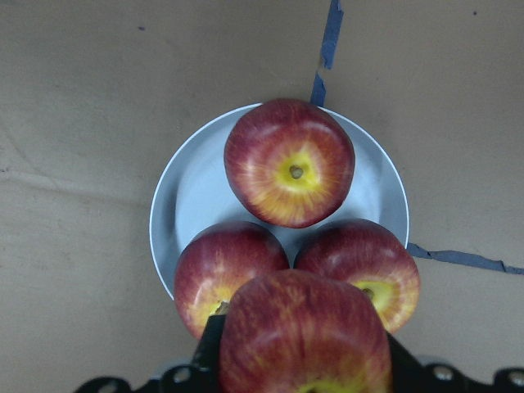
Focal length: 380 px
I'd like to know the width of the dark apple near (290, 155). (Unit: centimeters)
7.6 centimeters.
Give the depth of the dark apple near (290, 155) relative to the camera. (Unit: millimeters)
207 millimeters.
